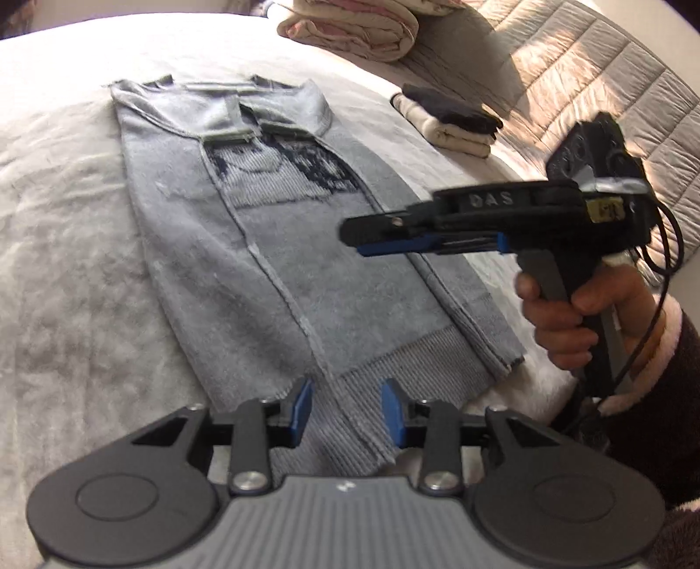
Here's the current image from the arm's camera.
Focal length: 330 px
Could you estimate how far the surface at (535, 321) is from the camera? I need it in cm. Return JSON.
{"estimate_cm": 17.5}
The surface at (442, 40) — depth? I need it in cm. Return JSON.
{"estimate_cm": 88.2}
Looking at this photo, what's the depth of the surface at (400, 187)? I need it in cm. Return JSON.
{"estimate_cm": 34.7}
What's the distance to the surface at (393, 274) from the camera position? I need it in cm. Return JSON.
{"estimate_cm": 27.1}
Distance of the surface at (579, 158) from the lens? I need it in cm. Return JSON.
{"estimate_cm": 14.4}
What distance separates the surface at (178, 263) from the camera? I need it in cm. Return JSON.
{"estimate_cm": 19.3}
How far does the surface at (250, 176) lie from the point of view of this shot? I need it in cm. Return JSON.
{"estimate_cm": 27.6}
